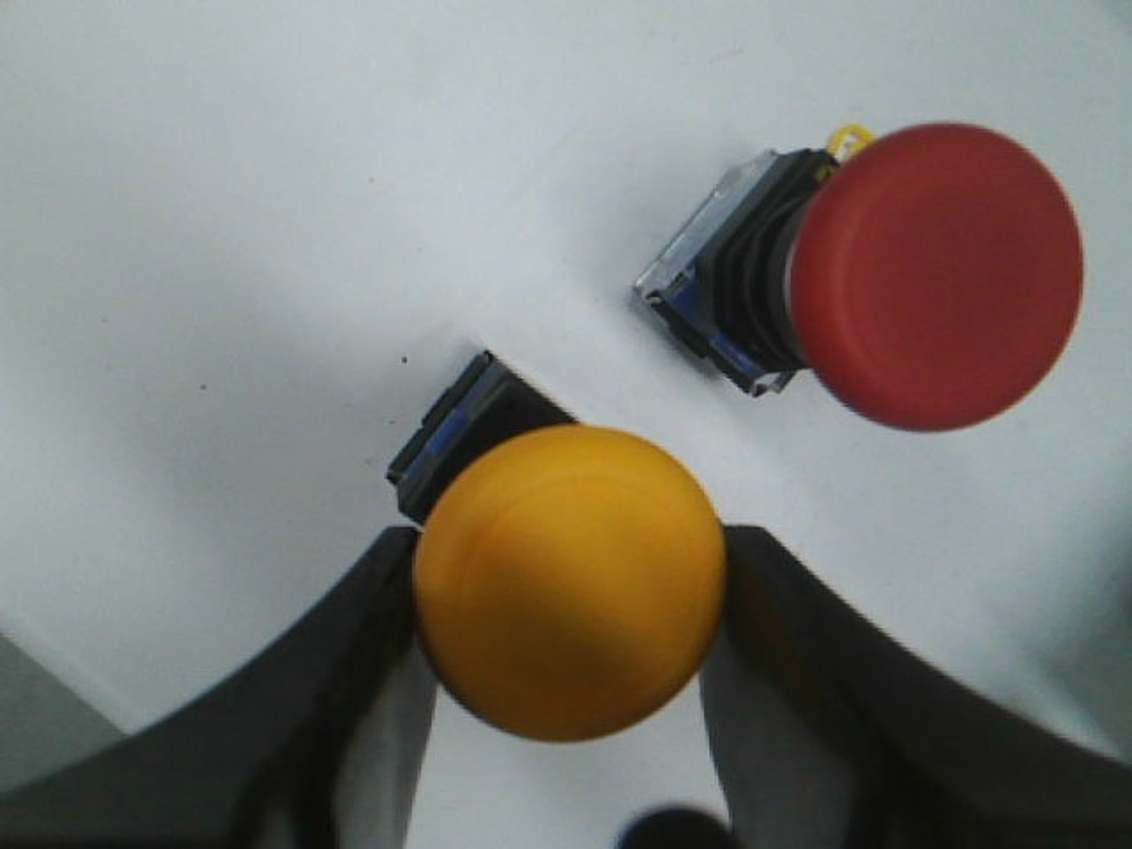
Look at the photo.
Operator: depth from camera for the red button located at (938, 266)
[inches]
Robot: It's about 4.1 in away.
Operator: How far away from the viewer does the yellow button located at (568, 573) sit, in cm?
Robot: I'd estimate 10.4 cm.
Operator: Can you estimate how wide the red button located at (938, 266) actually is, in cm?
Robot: Close to 3.6 cm.
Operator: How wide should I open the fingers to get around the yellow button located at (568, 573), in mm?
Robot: Something like 38 mm.
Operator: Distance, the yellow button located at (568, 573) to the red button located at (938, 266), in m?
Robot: About 0.058 m apart.
